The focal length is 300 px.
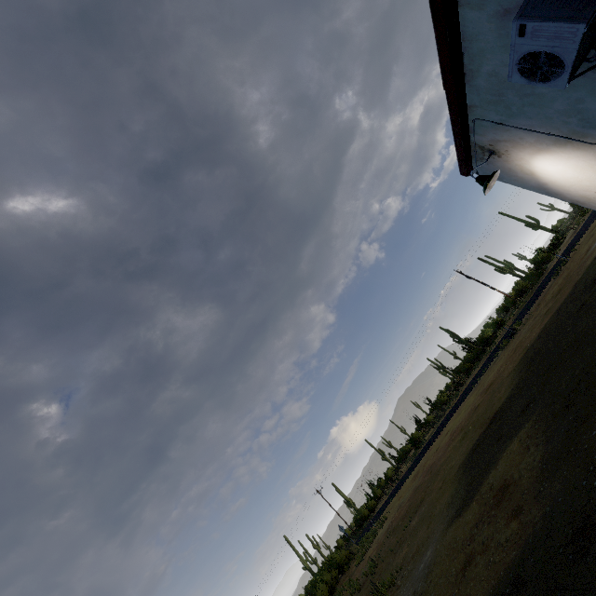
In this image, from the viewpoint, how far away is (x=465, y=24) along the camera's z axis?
334 centimetres

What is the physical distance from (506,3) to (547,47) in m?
0.73

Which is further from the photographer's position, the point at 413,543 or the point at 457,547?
the point at 413,543

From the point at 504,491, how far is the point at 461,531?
1973 mm

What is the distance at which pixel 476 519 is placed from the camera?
7902 millimetres

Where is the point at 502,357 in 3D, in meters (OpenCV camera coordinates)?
(15.21, 4.40, 22.17)

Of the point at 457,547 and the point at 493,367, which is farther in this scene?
the point at 493,367

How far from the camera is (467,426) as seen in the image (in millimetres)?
17875

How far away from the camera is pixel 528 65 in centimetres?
301

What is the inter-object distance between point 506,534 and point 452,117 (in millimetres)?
8054

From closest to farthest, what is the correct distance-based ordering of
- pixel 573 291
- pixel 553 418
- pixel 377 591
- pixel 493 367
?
pixel 553 418, pixel 377 591, pixel 573 291, pixel 493 367

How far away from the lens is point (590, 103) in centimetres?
347

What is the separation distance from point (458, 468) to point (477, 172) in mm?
13213

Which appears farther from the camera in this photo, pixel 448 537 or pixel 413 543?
pixel 413 543

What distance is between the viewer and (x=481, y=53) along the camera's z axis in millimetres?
3584

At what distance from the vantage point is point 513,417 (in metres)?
10.6

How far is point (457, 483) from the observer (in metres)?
12.0

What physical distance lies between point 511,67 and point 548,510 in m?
6.73

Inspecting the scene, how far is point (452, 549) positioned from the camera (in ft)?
26.7

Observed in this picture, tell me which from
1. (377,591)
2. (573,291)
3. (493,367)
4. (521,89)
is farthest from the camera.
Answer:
(493,367)

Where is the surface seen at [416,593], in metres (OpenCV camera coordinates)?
(3.43, 8.54, 8.61)

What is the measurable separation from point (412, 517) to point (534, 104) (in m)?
19.7

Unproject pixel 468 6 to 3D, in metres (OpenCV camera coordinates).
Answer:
(1.78, -3.05, 3.11)
